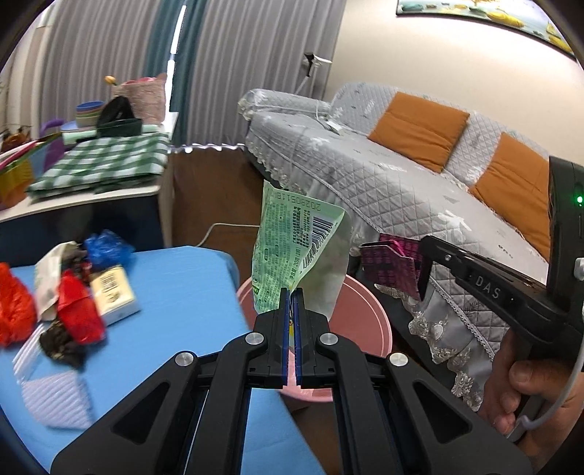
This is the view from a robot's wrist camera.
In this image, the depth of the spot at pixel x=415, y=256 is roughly 18 cm.
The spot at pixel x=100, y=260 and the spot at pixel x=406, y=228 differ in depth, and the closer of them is the spot at pixel x=100, y=260.
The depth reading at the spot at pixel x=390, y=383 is 6 cm.
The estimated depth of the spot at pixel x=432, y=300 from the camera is 44 cm.
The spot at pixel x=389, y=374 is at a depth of 6 cm.
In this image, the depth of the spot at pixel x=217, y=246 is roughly 81 cm.
